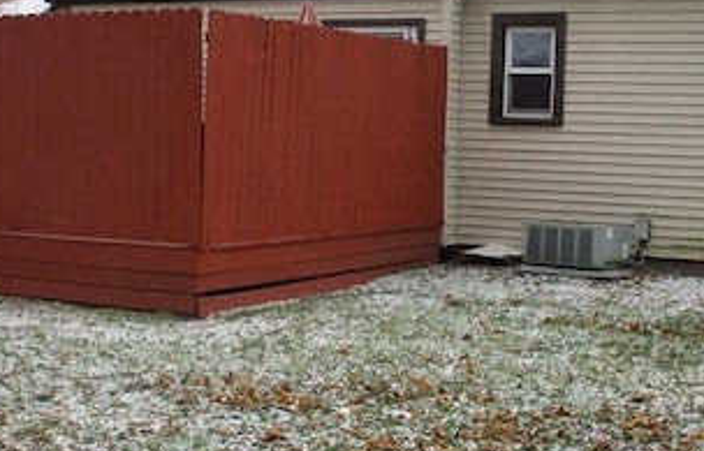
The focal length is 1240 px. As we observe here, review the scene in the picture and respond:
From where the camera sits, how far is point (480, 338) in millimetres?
9013

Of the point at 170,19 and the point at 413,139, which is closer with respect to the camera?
the point at 170,19

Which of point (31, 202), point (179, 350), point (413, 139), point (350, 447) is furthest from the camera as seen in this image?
point (413, 139)

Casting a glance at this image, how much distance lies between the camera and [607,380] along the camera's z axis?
7662 millimetres

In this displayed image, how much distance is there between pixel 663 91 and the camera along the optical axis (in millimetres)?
12814

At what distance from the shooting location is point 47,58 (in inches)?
419

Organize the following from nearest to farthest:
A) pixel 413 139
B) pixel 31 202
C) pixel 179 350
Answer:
pixel 179 350 → pixel 31 202 → pixel 413 139

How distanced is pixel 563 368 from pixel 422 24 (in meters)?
6.40

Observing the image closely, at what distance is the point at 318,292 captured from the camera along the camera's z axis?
37.8ft

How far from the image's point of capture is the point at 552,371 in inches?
311

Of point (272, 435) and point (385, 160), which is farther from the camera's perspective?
point (385, 160)

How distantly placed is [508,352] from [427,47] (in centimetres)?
538

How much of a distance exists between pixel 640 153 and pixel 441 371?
588 centimetres

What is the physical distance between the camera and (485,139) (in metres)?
13.8

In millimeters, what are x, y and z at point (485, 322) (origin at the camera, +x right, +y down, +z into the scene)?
(1038, 755, 9706)

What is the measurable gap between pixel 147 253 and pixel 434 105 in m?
4.38

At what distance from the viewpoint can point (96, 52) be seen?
409 inches

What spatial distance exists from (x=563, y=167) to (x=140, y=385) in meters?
7.08

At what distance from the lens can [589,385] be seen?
753 centimetres

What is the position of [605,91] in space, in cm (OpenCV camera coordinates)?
(269, -142, 1308)

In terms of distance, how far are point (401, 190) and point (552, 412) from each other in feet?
20.5

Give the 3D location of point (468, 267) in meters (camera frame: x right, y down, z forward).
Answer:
(1.27, 0.45, 13.50)
